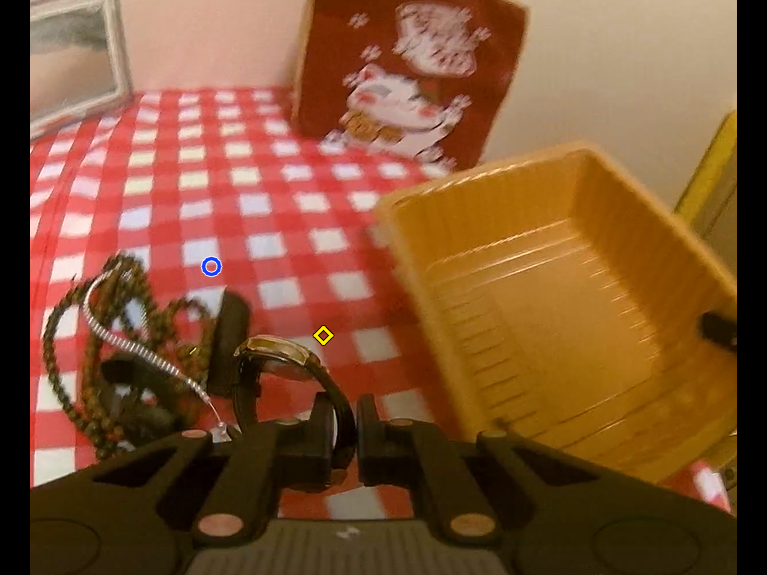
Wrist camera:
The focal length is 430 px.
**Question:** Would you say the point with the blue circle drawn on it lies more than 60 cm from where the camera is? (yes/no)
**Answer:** No

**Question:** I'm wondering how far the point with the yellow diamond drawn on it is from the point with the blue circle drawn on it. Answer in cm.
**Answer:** I get 10.5 cm.

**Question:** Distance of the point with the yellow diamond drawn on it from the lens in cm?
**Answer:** The depth is 29.2 cm.

